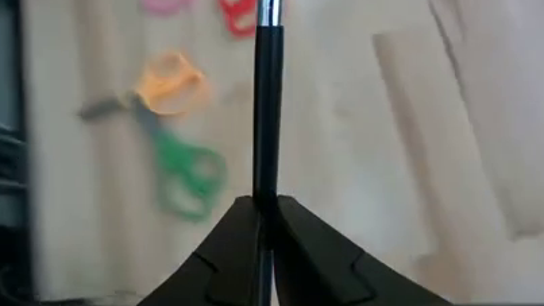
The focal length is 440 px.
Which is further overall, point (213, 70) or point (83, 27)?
point (83, 27)

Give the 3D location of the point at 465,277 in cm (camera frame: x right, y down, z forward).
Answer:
(11.6, 7.5, 27.9)

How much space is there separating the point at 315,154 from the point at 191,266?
0.828 feet

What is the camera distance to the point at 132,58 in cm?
38.2

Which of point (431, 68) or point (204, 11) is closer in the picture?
point (431, 68)

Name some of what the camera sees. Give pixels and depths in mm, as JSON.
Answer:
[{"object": "thin dark-handled brush", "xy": [266, 109], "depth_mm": 100}]

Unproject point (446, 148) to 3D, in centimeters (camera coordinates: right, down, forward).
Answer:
(11.2, -0.3, 29.6)

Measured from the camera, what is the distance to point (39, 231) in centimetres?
38.0

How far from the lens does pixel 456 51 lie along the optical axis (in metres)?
0.304

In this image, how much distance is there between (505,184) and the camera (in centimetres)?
28.2

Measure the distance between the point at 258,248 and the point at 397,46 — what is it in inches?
10.53

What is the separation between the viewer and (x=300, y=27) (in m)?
0.340

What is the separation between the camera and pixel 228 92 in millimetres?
348

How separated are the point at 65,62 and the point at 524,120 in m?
0.380

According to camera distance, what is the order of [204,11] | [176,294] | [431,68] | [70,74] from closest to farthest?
[176,294], [431,68], [204,11], [70,74]

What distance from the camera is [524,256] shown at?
0.894ft

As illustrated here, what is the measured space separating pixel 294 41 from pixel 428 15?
0.095 m

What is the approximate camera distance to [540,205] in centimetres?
27.5
